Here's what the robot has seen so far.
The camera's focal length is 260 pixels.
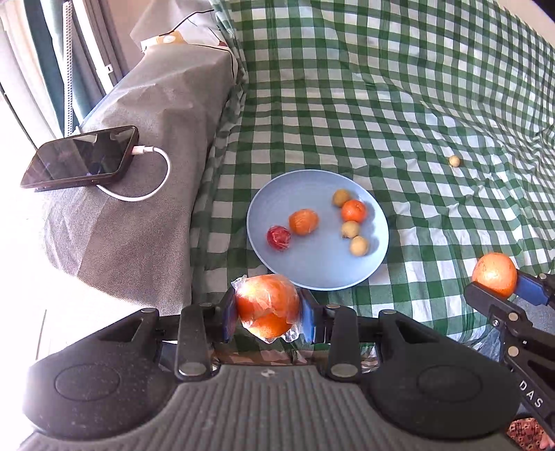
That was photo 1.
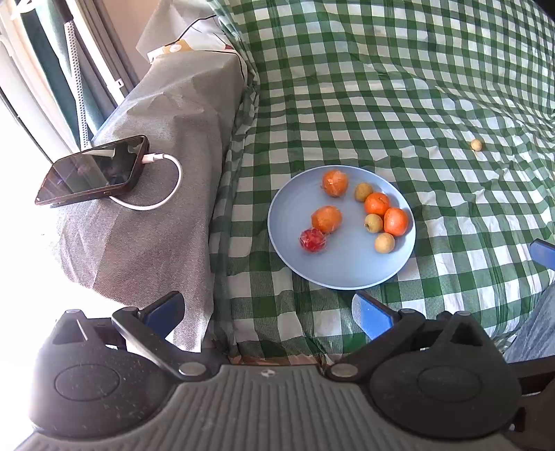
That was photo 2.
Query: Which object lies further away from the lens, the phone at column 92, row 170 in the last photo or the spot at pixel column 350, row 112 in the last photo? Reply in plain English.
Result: The spot at pixel column 350, row 112 in the last photo, I'd say.
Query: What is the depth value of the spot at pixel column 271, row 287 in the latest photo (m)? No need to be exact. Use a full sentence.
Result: The spot at pixel column 271, row 287 in the latest photo sits about 0.31 m away.
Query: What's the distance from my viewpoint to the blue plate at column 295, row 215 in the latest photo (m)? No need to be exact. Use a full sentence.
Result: The blue plate at column 295, row 215 in the latest photo sits about 0.36 m away.
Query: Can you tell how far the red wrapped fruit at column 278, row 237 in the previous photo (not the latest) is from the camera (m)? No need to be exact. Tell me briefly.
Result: It's about 0.33 m away.
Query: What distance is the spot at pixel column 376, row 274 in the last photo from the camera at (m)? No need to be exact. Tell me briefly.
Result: 0.29 m from the camera.
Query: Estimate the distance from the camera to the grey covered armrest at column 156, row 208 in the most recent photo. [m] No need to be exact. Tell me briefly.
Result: 0.24 m or so.
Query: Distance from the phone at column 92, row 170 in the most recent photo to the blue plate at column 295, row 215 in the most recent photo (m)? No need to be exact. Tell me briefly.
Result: It comes to 0.27 m.
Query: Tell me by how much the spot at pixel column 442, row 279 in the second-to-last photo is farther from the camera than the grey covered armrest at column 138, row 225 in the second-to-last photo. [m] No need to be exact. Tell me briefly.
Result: About 0.09 m further away.
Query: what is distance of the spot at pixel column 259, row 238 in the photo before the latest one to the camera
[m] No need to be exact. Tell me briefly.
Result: Somewhere near 0.34 m.
